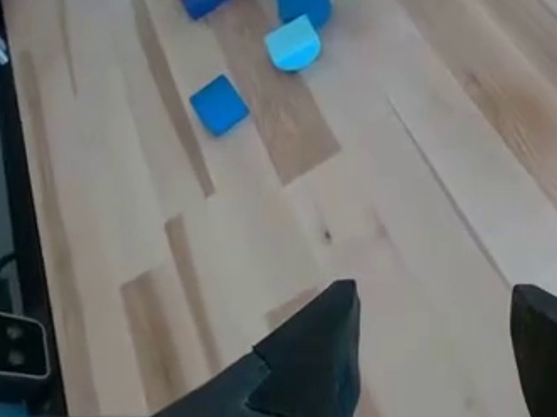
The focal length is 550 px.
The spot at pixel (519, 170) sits 0.295 m from the camera.
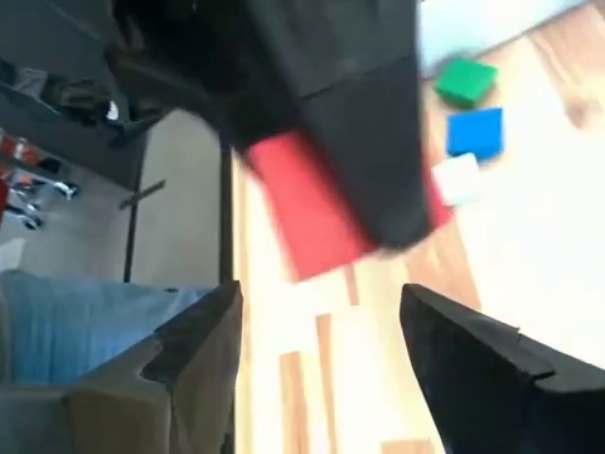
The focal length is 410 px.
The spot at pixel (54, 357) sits 0.715 m from the camera.
